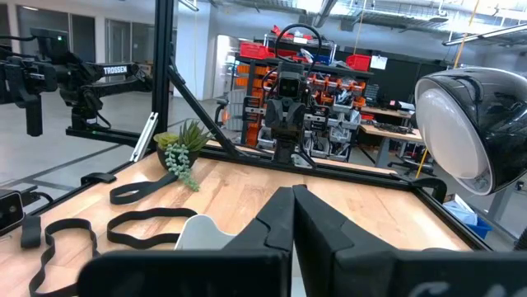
Question: Could you tell me the side and height adjustment to line the gripper up with the lamp at (471, 99)? Roughly is fine.
Answer: 17 centimeters right / 2 centimeters up

Question: What's the depth of the lamp at (471, 99) in this frame? Roughly is fine.
Answer: 23 centimeters

